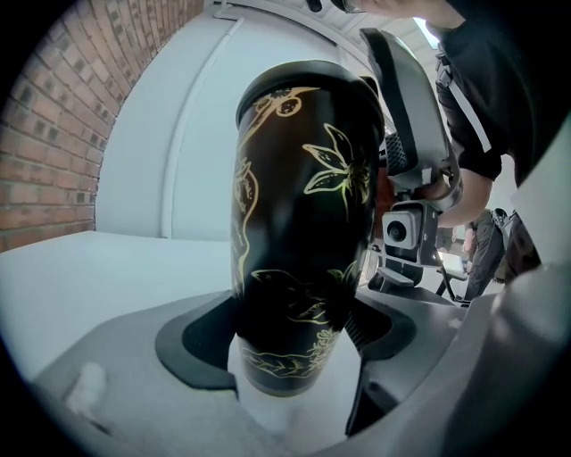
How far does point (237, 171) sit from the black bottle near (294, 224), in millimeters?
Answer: Around 46 millimeters.
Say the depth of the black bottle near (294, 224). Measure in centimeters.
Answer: Roughly 6.1 centimeters.
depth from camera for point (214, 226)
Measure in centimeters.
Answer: Depth: 51.7 centimeters.
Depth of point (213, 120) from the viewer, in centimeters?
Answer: Close to 45.7 centimeters.
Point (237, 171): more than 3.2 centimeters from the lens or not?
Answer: Yes
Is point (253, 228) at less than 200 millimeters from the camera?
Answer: Yes
